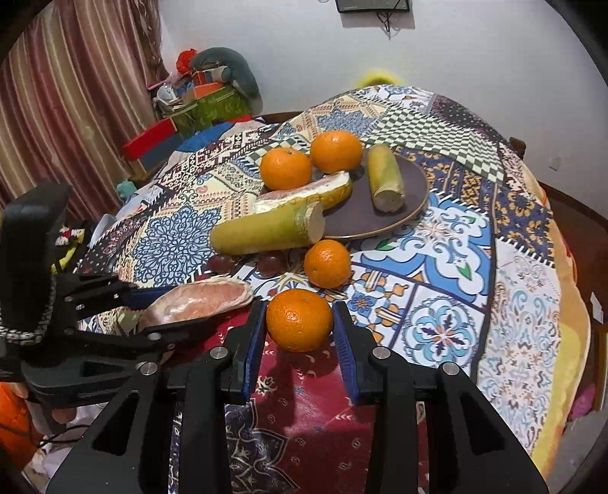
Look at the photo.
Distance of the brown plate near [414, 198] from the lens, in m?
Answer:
0.211 metres.
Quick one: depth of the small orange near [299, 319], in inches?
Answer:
4.1 inches.
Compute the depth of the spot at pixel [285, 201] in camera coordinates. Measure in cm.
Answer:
22.5 centimetres.
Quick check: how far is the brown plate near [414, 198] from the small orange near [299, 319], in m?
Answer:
0.180 metres.
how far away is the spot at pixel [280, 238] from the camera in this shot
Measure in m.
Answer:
0.180 metres.
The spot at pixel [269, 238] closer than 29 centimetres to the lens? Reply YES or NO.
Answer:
YES.
